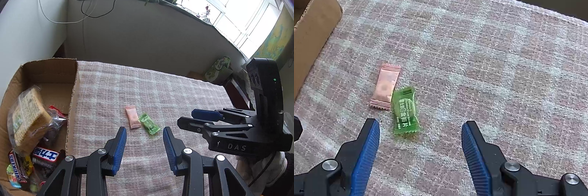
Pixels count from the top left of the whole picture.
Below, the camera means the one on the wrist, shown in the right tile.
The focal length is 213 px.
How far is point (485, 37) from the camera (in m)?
0.217
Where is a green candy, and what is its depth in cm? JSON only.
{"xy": [404, 111], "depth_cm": 19.9}
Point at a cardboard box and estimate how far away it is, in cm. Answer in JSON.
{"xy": [303, 47], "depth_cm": 23.1}
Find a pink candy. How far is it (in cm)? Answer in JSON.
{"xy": [386, 87], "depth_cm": 21.5}
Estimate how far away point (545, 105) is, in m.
0.171
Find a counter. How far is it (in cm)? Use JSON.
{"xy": [520, 60], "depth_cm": 19.6}
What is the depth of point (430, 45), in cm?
22.9
